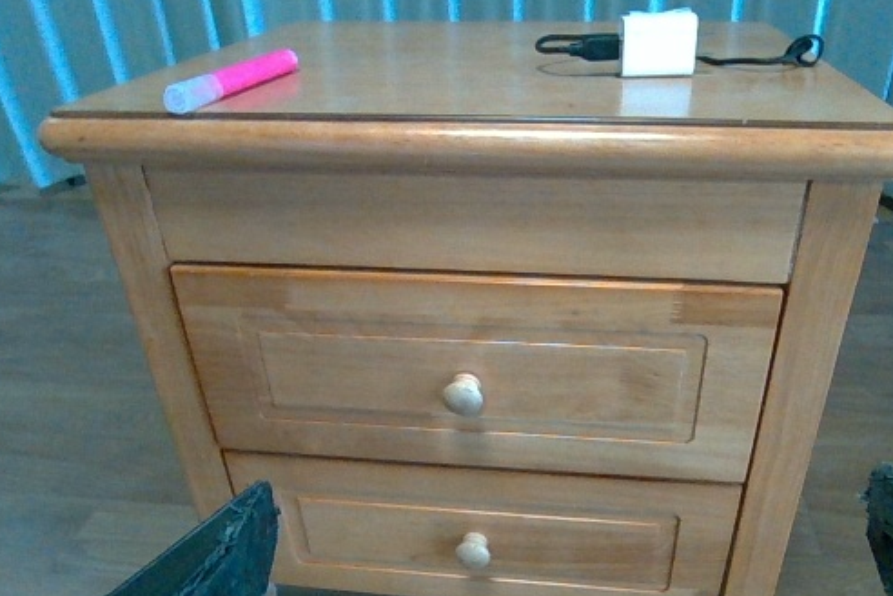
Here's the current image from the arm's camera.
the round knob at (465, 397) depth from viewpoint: 453mm.
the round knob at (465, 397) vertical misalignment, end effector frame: 189mm down.
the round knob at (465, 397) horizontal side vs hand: Left.
